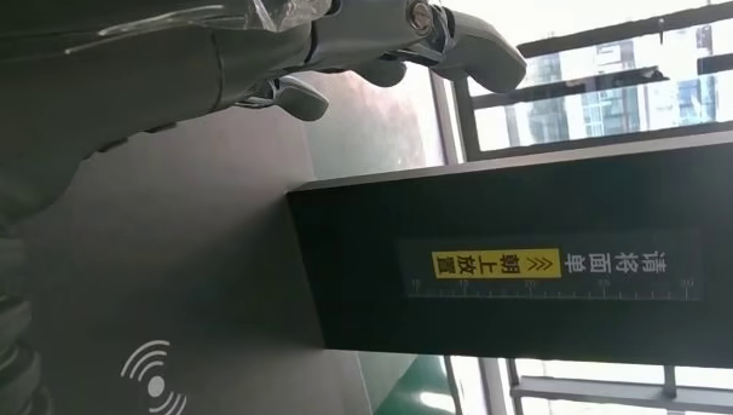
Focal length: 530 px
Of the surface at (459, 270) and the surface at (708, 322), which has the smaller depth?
Looks like the surface at (708, 322).
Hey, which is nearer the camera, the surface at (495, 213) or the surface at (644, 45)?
It looks like the surface at (495, 213) is nearer.
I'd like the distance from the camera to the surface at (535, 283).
It's roughly 328mm from the lens.
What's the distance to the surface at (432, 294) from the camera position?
The depth is 362mm.
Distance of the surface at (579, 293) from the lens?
Approximately 317mm.
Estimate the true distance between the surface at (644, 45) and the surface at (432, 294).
My estimate is 1719mm.
